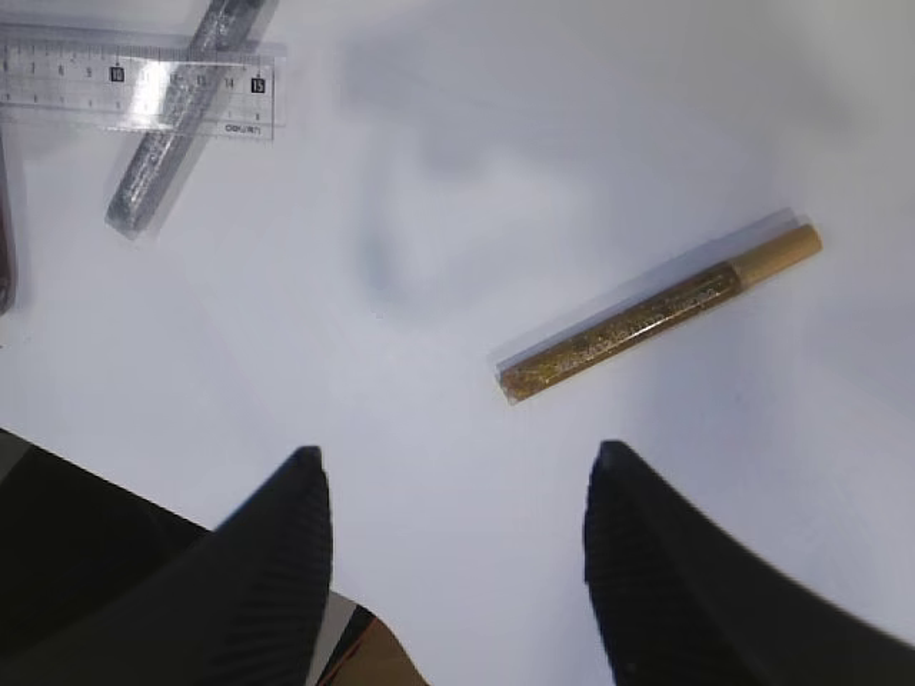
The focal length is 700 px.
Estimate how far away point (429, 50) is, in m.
0.26
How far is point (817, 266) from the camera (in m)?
0.27
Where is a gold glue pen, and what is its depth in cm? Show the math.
Pixel: (722, 282)
Edges: (503, 389), (816, 236)
Span in pixels = √((816 − 503)² + (389 − 236)²) = 348 px
True span ≈ 12.9 cm
Depth = focal length × true span / span in pixels = 700 × 12.9 / 348 = 25.9 cm
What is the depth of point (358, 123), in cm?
26.5
